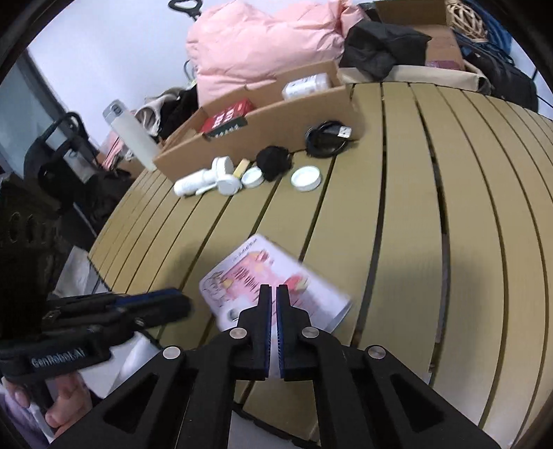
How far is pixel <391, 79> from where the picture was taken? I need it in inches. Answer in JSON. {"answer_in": 12.7}
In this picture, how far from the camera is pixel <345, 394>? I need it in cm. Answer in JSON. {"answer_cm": 4.4}
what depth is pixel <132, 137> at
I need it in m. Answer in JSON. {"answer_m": 0.411}
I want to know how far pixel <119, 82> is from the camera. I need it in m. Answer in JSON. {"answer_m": 1.040}
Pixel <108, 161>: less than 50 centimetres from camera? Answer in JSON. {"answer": false}
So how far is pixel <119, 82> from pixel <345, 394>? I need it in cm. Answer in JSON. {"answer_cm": 195.6}
